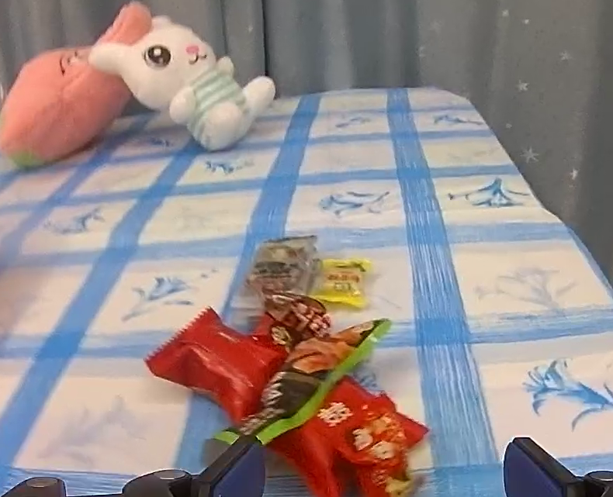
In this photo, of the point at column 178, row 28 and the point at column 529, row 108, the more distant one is the point at column 529, row 108.
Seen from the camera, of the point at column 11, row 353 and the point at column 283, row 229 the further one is the point at column 283, row 229.
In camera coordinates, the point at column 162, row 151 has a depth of 650mm.
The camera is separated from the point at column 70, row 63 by 635mm.
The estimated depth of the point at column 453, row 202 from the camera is 448mm.
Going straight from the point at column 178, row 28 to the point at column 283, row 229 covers 315mm.
